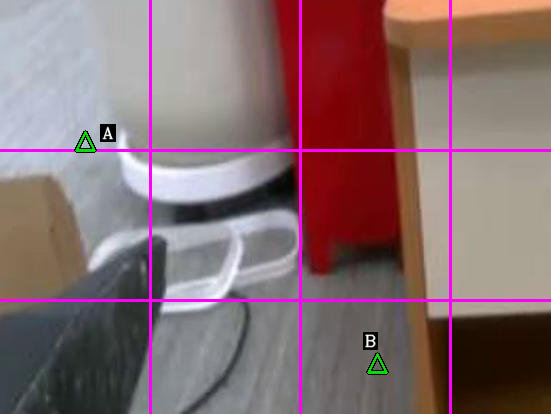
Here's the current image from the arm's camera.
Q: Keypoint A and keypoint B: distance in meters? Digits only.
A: 0.914
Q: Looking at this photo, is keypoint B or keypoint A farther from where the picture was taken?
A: keypoint A
